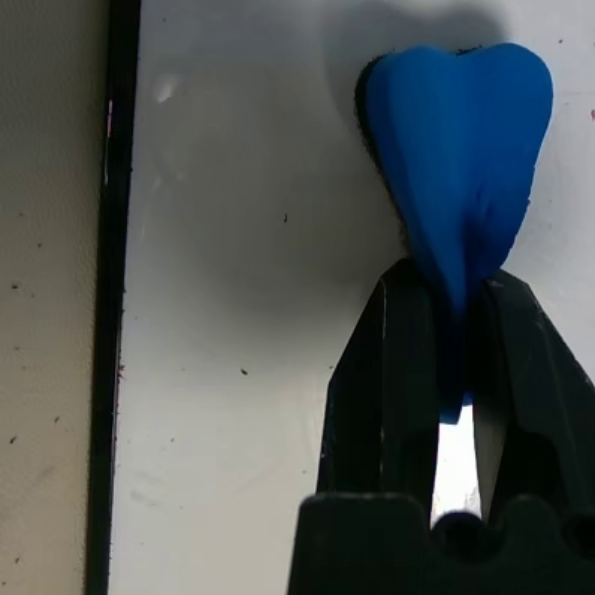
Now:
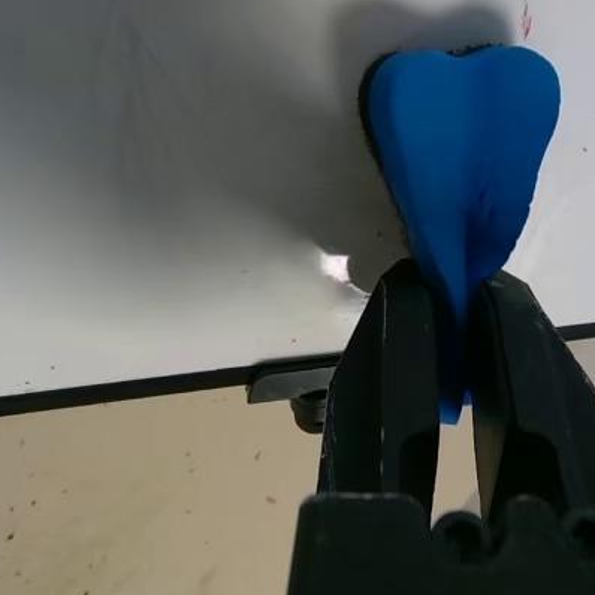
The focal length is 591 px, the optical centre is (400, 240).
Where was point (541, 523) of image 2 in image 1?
on the gripper
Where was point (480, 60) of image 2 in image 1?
on the gripper
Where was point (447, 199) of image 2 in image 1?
moved
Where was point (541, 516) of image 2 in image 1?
on the gripper
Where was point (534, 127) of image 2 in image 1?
on the gripper
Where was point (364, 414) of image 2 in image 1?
on the gripper
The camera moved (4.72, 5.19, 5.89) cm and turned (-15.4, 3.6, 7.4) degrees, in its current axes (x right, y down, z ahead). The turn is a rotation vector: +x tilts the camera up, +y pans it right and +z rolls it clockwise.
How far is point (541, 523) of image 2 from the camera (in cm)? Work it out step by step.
Same point in image 1: it moves with the camera, so can't triangulate
Estimated depth ~ 6.2 cm
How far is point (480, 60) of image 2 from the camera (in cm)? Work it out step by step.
Same point in image 1: it moves with the camera, so can't triangulate
Estimated depth ~ 10.5 cm
